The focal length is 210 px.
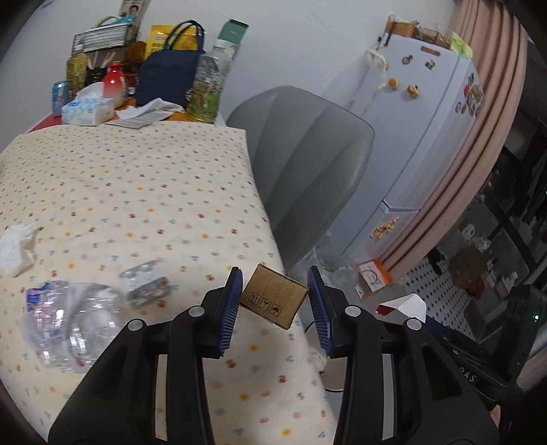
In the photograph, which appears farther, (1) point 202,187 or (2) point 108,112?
(2) point 108,112

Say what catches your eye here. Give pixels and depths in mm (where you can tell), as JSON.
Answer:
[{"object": "small cardboard box", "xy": [274, 296], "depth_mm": 113}, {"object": "grey chair", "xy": [308, 164], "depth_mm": 587}, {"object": "smaller crumpled plastic wrapper", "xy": [145, 282], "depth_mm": 155}, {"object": "worktop", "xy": [137, 192], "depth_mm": 244}, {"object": "crushed clear plastic bottle", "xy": [72, 332]}, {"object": "wadded white tissue", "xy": [17, 252]}]

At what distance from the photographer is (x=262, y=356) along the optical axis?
157 millimetres

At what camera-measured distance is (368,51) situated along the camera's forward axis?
75.7cm

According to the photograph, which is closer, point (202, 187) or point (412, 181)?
point (202, 187)

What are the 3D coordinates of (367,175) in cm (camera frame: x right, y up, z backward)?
(47.8, 22.4, -98.1)

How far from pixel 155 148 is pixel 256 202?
0.723 ft

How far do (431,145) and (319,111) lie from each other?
524mm

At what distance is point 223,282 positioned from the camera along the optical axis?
20.1 centimetres

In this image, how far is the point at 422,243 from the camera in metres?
1.077

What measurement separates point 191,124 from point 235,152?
14.2 cm

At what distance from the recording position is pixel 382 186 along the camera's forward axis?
90.8 cm

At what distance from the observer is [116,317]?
5.13 inches

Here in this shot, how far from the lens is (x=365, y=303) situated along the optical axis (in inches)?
46.11

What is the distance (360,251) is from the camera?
1109mm

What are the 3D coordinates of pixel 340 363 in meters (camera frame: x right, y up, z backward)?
(0.238, -0.508, -0.591)

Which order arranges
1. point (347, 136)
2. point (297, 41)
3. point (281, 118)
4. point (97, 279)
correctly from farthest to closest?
point (297, 41)
point (281, 118)
point (347, 136)
point (97, 279)

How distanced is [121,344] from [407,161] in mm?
1016
